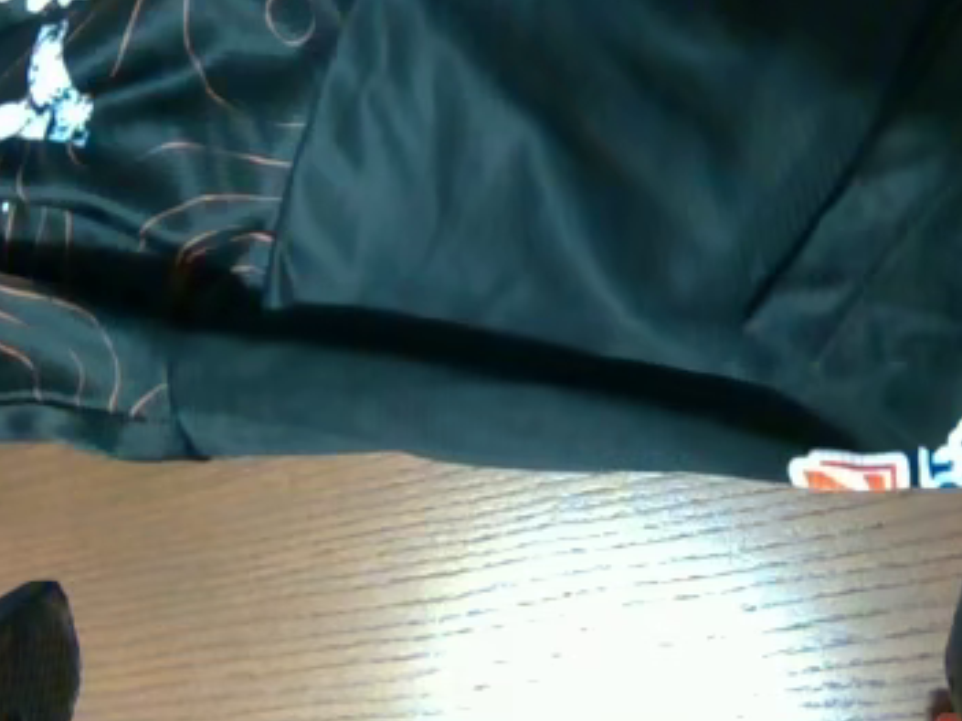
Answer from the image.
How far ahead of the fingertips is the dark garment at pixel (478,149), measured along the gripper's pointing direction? 15.7 cm
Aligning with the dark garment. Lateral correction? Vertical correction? left: 0.8 cm, then up: 1.7 cm
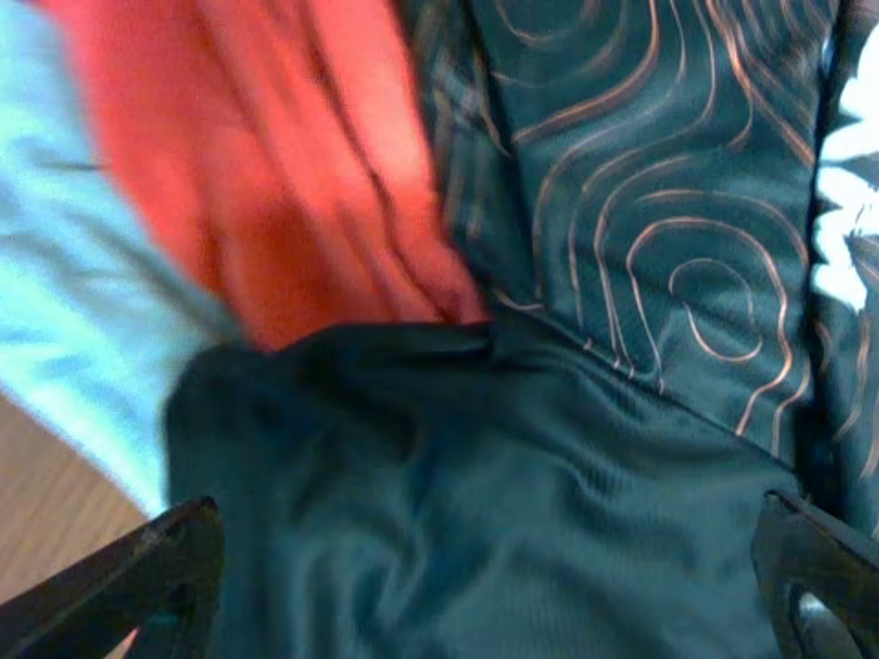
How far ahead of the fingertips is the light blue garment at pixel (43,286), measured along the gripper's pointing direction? 11.0 cm
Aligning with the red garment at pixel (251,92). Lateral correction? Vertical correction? left: 7.2 cm, then up: 6.1 cm
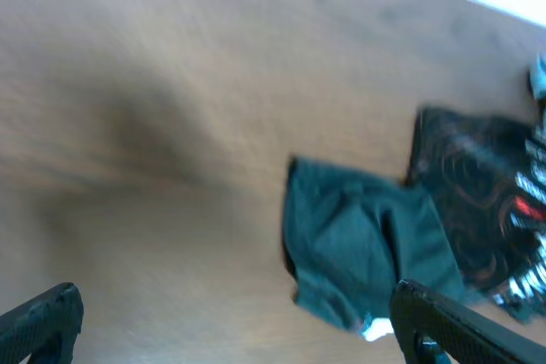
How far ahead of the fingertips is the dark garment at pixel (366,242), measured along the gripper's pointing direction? 16.4 cm
